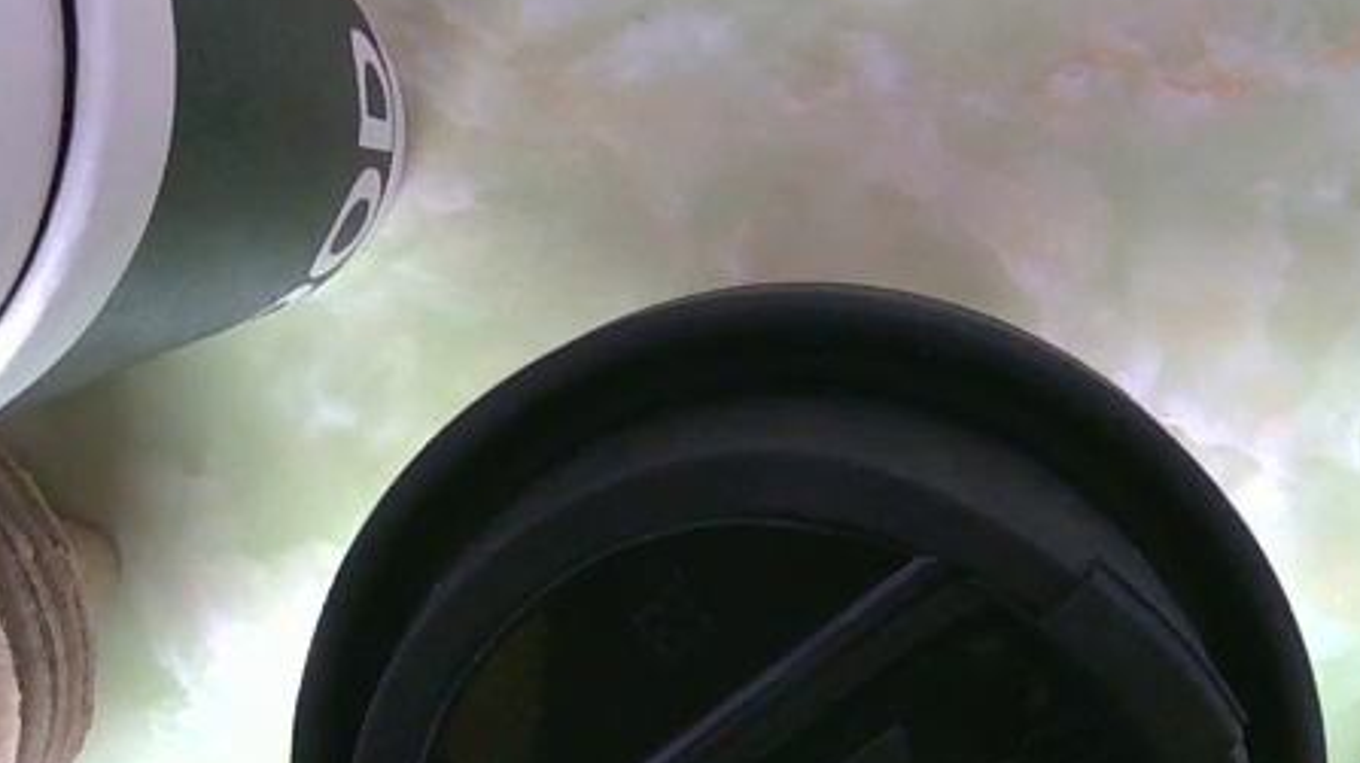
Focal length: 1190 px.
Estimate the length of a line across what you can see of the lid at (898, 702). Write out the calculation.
Actual size ≈ 8.4 cm
Edge pixels: (302, 702), (1312, 702)
Apparent size = 1312 - 302 = 1010 px
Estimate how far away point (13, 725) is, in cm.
15.8
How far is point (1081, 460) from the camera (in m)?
0.095
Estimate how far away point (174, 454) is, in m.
0.214
